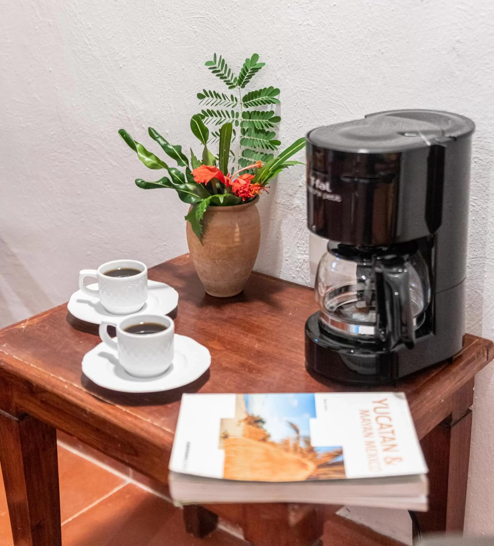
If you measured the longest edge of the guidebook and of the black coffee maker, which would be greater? the black coffee maker
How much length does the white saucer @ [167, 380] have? 0.125 m
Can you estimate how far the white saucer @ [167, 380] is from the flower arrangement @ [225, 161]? 0.291 m
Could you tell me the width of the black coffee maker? 0.146 m
